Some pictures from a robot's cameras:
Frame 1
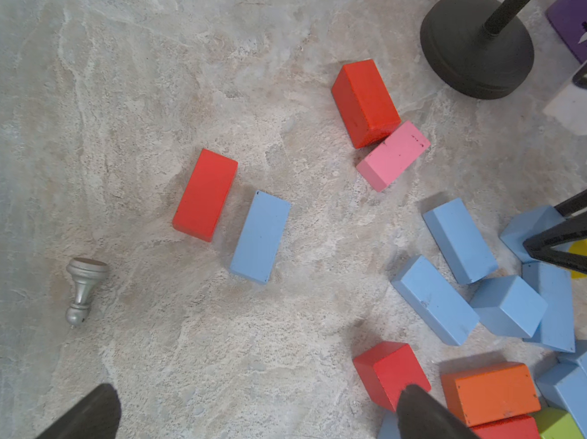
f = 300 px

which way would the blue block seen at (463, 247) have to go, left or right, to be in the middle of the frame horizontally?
left

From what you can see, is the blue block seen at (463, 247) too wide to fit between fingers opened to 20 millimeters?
Yes.

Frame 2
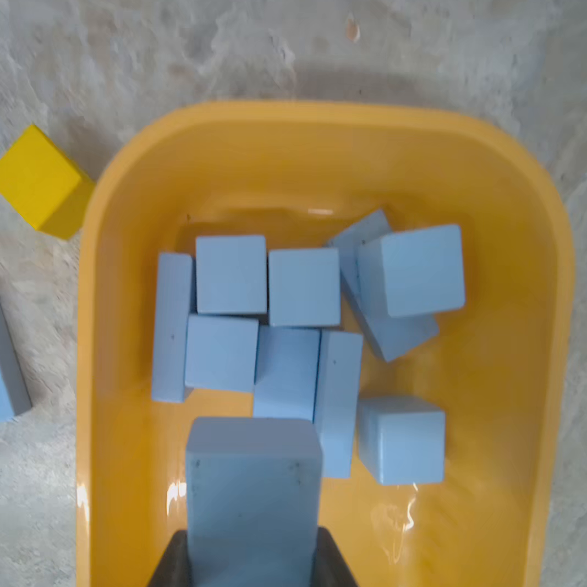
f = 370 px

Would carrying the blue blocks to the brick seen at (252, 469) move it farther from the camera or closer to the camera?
closer

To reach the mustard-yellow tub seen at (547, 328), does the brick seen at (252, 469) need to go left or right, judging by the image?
right

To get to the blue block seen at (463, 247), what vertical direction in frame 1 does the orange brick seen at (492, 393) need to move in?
up

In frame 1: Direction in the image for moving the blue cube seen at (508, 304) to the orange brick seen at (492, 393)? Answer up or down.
down

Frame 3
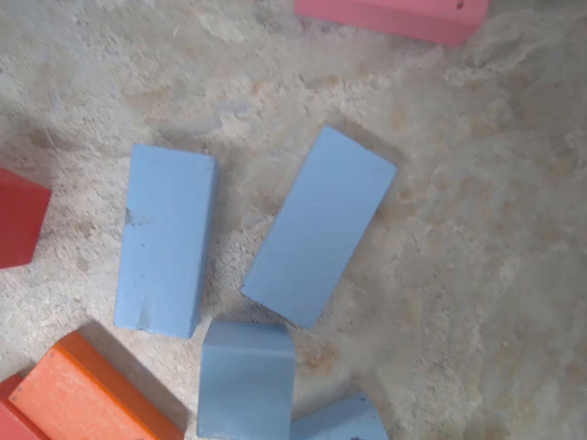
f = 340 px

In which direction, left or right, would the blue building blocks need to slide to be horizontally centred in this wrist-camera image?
right

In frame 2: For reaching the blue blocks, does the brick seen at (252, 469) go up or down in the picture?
up

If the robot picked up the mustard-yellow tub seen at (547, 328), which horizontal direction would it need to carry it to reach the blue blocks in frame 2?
left

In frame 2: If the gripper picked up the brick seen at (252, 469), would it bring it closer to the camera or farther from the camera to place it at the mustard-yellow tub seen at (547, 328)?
farther

